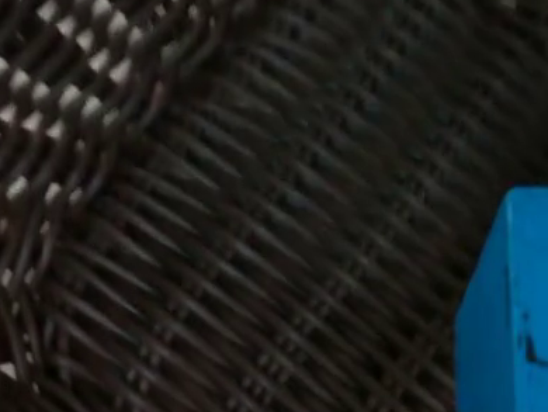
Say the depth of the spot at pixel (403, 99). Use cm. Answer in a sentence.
From where the picture was taken, the spot at pixel (403, 99) is about 19.4 cm away.
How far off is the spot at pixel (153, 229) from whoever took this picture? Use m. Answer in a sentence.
The camera is separated from the spot at pixel (153, 229) by 0.193 m.
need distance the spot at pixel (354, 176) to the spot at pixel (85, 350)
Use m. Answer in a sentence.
A straight line from the spot at pixel (354, 176) to the spot at pixel (85, 350) would be 0.070 m long.
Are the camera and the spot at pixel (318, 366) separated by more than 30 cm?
No.
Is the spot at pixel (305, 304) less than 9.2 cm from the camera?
No.
